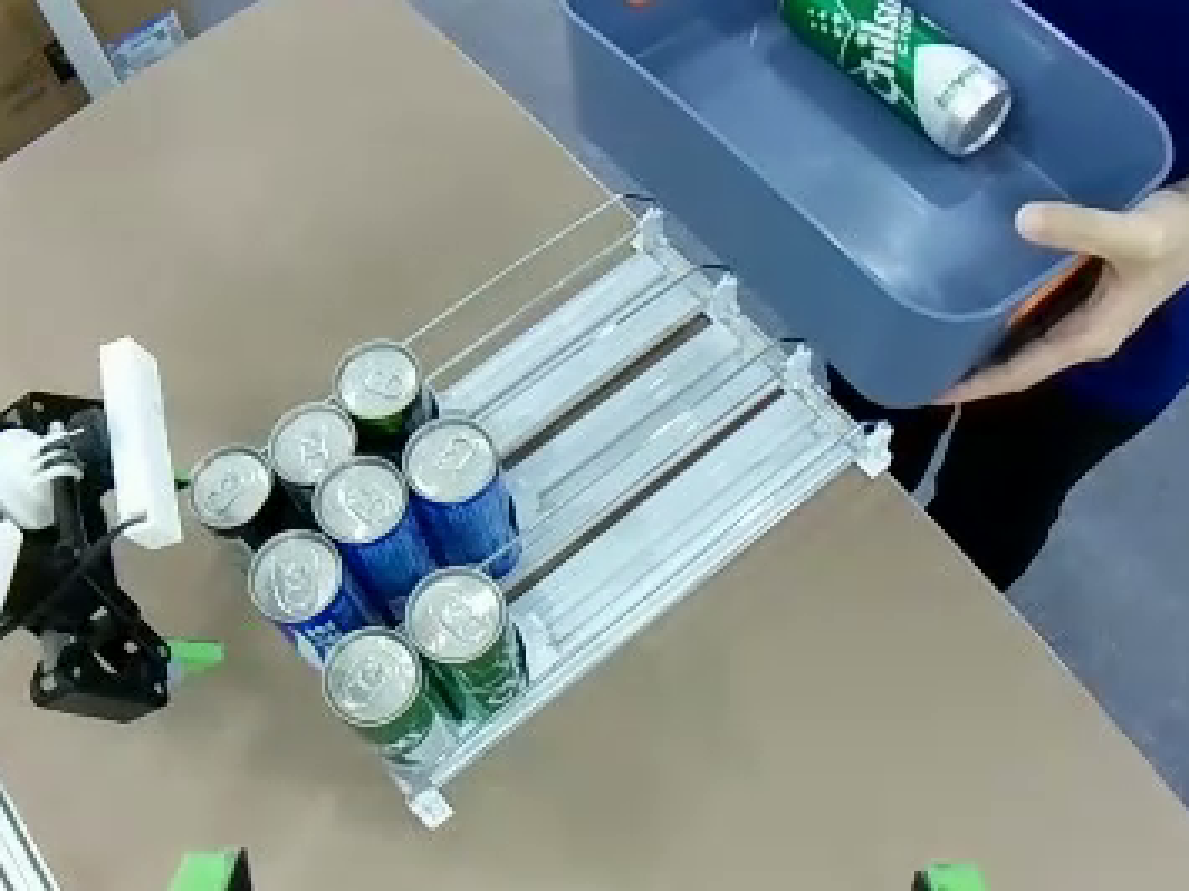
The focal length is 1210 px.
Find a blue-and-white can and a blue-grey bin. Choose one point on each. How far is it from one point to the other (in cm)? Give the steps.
Blue-and-white can: pixel (453, 470), depth ≈ 64.3 cm
Blue-grey bin: pixel (721, 68), depth ≈ 68.5 cm
Gap in the image plane ≈ 29.2 cm
Depth gap = 68.5 − 64.3 = 4.2 cm
Straight-line distance = √(gap in the image plane² + depth gap²) = √(29.2² + 4.2²) = 29.5 cm
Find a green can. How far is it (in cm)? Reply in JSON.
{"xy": [842, 11], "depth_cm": 62.7}
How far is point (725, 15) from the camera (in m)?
0.677
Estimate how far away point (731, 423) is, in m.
0.793
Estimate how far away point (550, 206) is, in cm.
87.6
